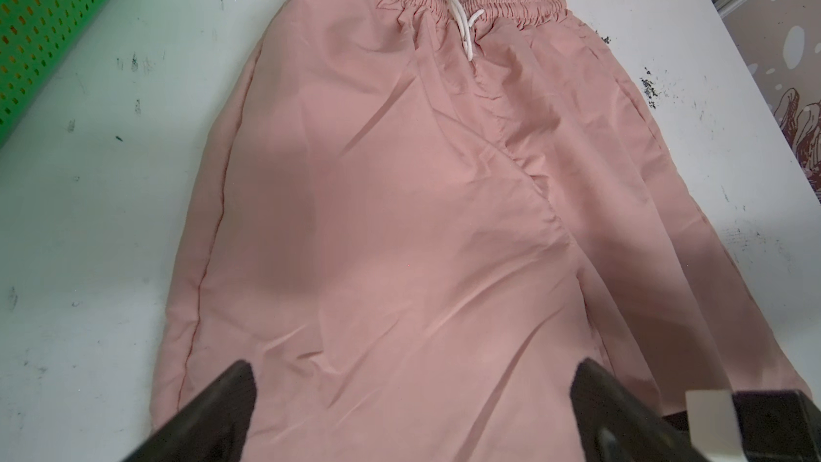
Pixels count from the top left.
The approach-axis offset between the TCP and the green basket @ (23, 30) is 0.15 m.
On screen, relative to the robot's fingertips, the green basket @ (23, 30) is higher.
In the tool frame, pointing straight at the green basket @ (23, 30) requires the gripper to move up.
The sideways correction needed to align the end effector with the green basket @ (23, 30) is 0.23 m left.
